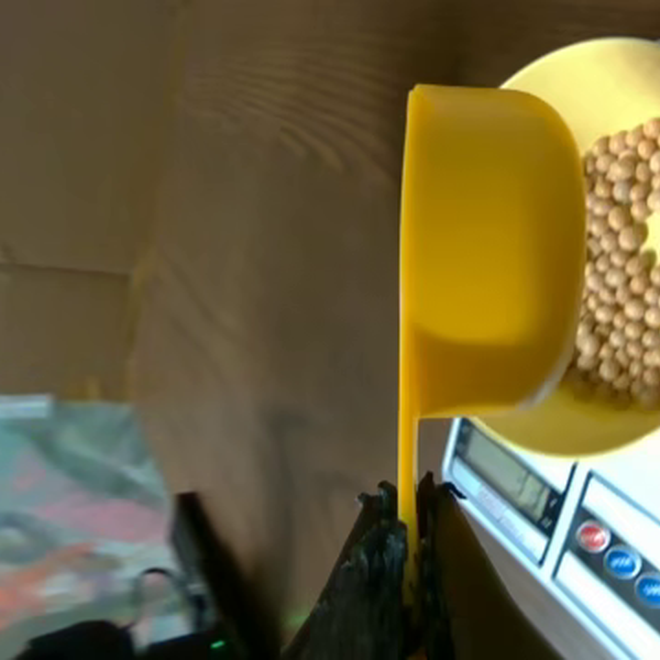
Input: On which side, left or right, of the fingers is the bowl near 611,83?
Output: Right.
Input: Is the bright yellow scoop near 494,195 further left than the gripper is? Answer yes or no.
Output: No.
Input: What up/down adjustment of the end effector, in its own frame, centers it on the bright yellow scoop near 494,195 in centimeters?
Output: Up by 5.1 cm.
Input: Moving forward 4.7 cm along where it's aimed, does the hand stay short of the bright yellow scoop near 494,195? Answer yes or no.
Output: No.
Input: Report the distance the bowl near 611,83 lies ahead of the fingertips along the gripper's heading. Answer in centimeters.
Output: 11.7 cm.
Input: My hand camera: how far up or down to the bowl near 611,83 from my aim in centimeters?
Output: Up by 6.4 cm.
